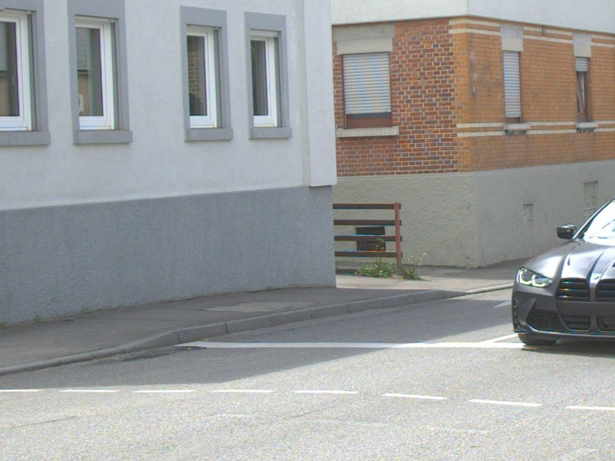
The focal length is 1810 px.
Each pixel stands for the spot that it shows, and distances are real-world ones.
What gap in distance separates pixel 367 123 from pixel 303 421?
20.7m

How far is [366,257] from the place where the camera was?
29.1 meters

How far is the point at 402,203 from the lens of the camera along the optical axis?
104 feet

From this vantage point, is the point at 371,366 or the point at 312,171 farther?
the point at 312,171

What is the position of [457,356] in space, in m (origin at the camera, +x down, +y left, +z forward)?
(1.12, -1.34, 16.19)

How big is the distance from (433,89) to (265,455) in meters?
21.6

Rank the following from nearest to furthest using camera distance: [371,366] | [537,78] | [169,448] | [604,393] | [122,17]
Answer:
[169,448] → [604,393] → [371,366] → [122,17] → [537,78]

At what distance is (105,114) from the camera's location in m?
21.5

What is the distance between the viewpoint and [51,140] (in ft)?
63.8

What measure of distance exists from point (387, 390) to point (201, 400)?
139cm

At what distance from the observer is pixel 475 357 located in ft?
52.0

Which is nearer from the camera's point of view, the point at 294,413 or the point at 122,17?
the point at 294,413

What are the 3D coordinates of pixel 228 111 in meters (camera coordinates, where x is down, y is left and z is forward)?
(-1.53, 1.01, 23.35)

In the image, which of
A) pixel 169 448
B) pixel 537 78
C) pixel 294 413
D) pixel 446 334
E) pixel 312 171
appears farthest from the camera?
pixel 537 78

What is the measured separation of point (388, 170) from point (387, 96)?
131 cm

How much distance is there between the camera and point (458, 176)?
31.2m

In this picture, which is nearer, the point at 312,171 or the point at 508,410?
the point at 508,410

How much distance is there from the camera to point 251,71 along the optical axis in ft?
77.5

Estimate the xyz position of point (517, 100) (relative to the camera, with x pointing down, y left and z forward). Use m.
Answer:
(-2.32, -3.77, 32.35)

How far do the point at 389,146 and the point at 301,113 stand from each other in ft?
23.6

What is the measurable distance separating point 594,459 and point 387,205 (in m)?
22.0

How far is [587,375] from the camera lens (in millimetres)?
14338

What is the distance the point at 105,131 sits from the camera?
20822mm
